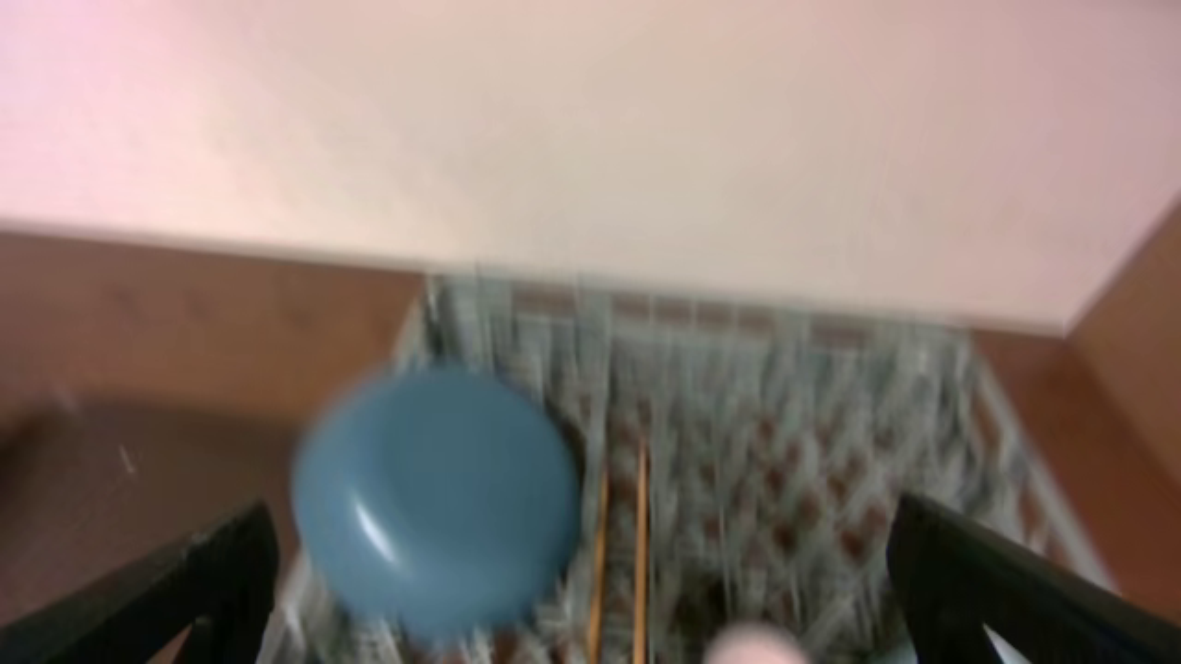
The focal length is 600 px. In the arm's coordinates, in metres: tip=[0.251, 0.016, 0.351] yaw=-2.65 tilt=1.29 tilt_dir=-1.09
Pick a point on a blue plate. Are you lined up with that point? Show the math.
Blue plate: at (436, 482)
Where the gripper would land if lowered straight down: below the picture
Error right in the picture ≈ -0.082 m
Error up in the picture ≈ 0.169 m
Picture right, in the arm's axes = (cos(yaw), sin(yaw)) = (cos(-2.65), sin(-2.65)) = (-0.882, -0.472)
Picture up, in the arm's axes = (-sin(yaw), cos(yaw)) = (0.472, -0.882)
Move = error right × picture right + error up × picture up = -0.082 × (-0.882, -0.472) + 0.169 × (0.472, -0.882) = (0.152, -0.110) m
Target = tip + move = (0.251, 0.016) + (0.152, -0.110) = (0.403, -0.094) m
Length of the move = √(0.152² + (-0.110)²) = 0.188 m
Lined up (within 0.02 m)? 0.188 ≥ 0.02, so no
